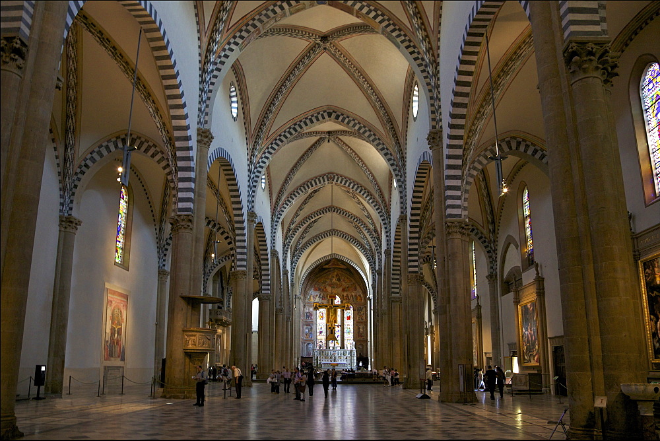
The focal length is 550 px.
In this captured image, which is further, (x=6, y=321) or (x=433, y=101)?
(x=433, y=101)

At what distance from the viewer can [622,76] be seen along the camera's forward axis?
47.3ft

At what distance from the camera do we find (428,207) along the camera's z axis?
83.3ft

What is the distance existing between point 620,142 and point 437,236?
547cm

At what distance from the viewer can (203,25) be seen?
16.5m

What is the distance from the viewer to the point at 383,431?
28.9ft

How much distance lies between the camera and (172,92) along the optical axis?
48.4ft

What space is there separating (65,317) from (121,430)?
35.7 feet

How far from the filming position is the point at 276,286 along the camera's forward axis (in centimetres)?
3562

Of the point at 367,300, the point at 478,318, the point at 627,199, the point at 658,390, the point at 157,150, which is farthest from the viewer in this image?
the point at 367,300

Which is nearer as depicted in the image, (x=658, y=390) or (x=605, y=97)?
(x=658, y=390)

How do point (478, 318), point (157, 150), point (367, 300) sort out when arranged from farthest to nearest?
1. point (367, 300)
2. point (478, 318)
3. point (157, 150)

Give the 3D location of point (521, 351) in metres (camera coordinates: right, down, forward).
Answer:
(7.88, 5.39, 22.70)

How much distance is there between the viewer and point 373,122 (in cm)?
2495

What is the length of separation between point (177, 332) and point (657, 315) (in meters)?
11.9

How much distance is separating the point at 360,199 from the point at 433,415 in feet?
80.2

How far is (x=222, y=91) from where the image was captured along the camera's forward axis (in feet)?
64.4

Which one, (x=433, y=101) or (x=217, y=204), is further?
(x=217, y=204)

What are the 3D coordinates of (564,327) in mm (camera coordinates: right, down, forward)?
(3264, 1492, 7684)

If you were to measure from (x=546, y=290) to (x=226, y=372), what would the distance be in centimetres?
1234

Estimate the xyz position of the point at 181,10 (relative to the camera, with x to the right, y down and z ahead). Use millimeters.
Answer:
(-4003, -5680, 14922)

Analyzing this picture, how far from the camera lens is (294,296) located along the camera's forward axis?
47.2 metres

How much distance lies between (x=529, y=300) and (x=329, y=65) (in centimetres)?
1253
